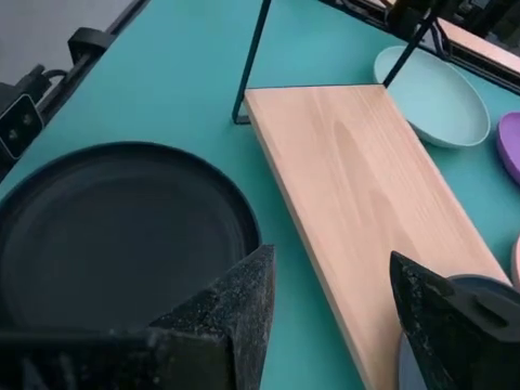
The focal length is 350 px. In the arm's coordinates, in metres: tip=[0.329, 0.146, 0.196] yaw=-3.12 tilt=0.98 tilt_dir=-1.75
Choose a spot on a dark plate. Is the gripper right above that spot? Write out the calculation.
Dark plate: at (120, 229)
Where the gripper would land: (235, 357)
Gap right in the image ≈ -0.104 m
Gap up in the image ≈ 0.091 m
Image right, in the arm's axes = (cos(yaw), sin(yaw)) = (cos(-3.12), sin(-3.12)) = (-1.000, -0.022)
Image up, in the arm's axes = (-sin(yaw), cos(yaw)) = (0.022, -1.000)
Move = gap right × image right + gap up × image up = -0.104 × (-1.000, -0.022) + 0.091 × (0.022, -1.000) = (0.106, -0.089) m
Target = tip + move = (0.329, 0.146) + (0.106, -0.089) = (0.435, 0.057) m
Length of the move = √(0.106² + (-0.089)²) = 0.138 m
Lined up (within 0.02 m)? 0.138 ≥ 0.02, so no
